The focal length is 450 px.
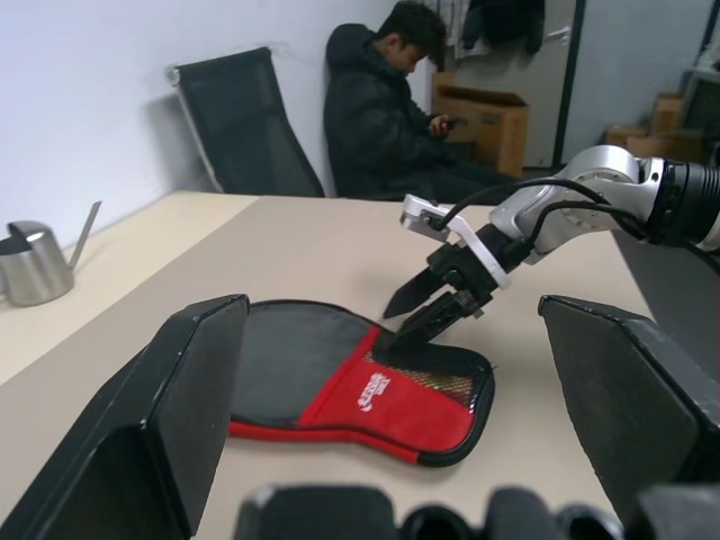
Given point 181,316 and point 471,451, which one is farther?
point 471,451

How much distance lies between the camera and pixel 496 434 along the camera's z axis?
0.321 meters

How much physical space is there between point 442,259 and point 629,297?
0.684 ft

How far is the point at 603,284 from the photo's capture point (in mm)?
469

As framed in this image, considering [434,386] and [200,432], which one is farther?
[434,386]

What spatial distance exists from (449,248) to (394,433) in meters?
0.167

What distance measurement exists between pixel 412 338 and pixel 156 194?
0.720 metres

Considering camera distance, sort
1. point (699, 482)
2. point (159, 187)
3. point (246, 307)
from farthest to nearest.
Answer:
point (159, 187) → point (246, 307) → point (699, 482)

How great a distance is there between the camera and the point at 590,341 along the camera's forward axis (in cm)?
8.5

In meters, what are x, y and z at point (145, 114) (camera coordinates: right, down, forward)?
(-0.428, -0.315, 0.864)

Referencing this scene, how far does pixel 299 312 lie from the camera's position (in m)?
0.478

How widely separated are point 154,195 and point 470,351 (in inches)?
29.83

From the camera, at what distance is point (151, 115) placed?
34.49 inches

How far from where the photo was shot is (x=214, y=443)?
79 millimetres

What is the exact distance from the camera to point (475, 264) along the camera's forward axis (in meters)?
0.382

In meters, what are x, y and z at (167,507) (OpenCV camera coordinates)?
(-0.029, 0.035, 0.066)

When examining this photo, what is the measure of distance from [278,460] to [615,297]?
1.176ft

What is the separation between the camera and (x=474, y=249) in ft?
1.252

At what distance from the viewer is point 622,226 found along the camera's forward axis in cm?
35.1

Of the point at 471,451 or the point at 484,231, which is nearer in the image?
the point at 471,451

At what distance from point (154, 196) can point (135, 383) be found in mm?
935

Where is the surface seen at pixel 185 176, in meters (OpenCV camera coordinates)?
(-0.393, -0.216, 0.977)

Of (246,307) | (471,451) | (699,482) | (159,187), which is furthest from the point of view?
(159,187)
